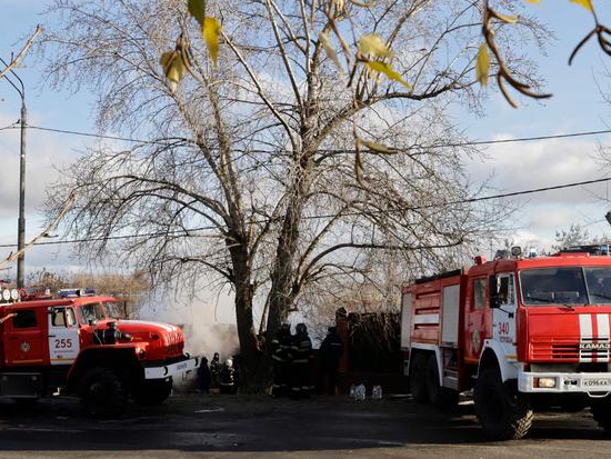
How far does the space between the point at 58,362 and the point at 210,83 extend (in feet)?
19.2

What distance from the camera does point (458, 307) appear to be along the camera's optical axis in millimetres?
12699

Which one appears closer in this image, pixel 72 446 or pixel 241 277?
pixel 72 446

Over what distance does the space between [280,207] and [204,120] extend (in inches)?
94.3

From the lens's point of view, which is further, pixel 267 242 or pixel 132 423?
pixel 267 242

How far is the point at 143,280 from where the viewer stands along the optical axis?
17.6 meters

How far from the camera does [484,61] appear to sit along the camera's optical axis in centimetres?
181

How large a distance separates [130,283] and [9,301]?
271 inches

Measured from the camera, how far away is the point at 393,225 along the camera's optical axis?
16248 millimetres

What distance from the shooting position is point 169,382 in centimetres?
1534

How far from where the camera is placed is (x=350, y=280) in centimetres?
1720

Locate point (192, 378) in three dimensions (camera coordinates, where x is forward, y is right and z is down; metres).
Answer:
(21.19, -2.97, 3.92)

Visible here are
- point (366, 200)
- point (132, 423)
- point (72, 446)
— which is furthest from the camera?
point (366, 200)

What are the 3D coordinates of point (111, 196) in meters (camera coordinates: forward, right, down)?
(16.71, -4.02, -0.69)

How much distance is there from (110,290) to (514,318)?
28.2 meters

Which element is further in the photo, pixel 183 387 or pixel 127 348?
pixel 183 387

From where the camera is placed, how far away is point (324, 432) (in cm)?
1159

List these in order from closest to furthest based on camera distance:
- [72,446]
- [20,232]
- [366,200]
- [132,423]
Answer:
[72,446], [132,423], [366,200], [20,232]

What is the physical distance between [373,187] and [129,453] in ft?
25.4

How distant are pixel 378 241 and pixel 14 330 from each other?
7.32 m

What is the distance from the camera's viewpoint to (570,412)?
12.6m

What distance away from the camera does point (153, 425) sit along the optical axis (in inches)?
511

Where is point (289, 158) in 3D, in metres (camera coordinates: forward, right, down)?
(15.83, -0.32, -1.39)
